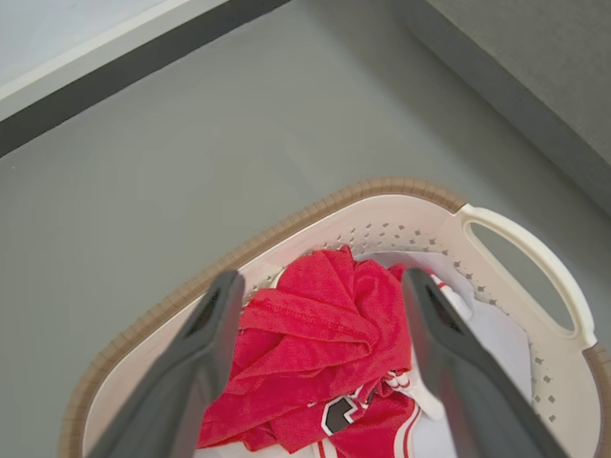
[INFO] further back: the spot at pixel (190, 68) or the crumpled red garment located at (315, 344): the spot at pixel (190, 68)
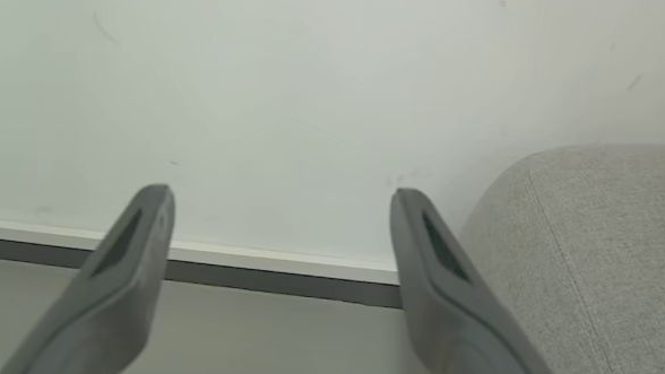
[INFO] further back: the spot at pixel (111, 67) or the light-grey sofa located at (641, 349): the spot at pixel (111, 67)
